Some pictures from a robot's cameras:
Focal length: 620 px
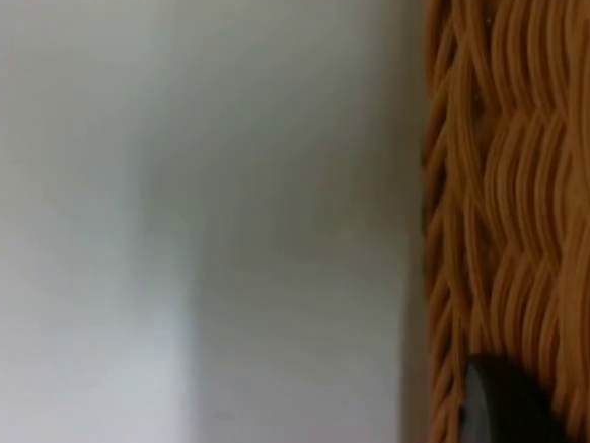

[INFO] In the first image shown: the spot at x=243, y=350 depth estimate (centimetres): 16.7
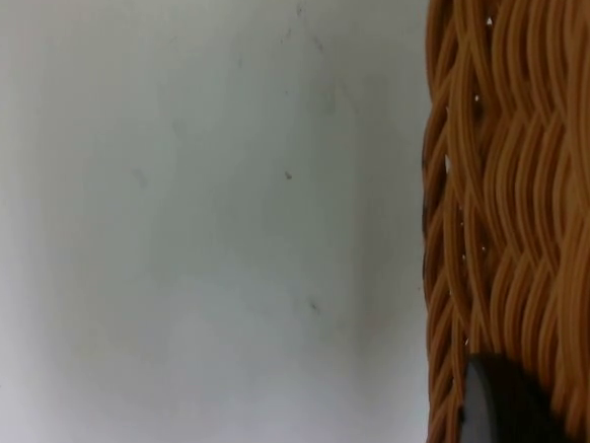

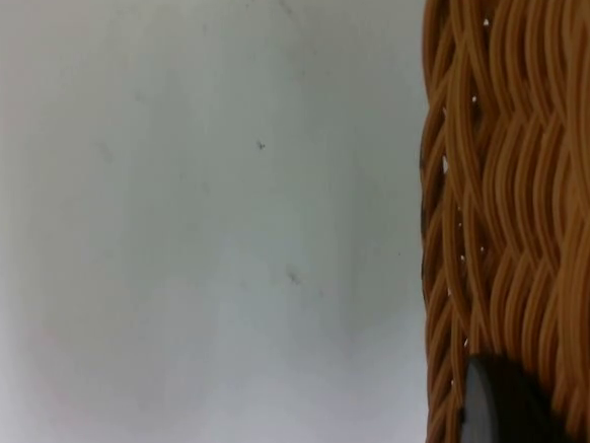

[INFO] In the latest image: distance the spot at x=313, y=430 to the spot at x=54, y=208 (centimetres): 14.8
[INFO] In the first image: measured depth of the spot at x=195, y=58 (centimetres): 14.9
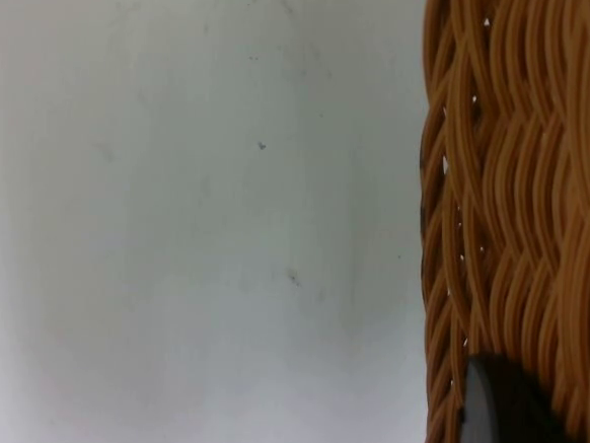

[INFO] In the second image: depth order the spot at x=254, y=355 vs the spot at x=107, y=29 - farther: spot at x=254, y=355
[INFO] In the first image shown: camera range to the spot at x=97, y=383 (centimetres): 15.3
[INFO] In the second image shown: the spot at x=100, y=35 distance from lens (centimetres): 22.2
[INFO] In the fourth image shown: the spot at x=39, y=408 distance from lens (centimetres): 21.8
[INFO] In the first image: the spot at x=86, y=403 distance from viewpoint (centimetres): 15.2
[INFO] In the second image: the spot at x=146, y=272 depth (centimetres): 23.4
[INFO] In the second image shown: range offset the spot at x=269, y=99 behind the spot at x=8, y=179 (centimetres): 4.3
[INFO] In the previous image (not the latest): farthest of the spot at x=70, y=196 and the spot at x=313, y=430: spot at x=313, y=430
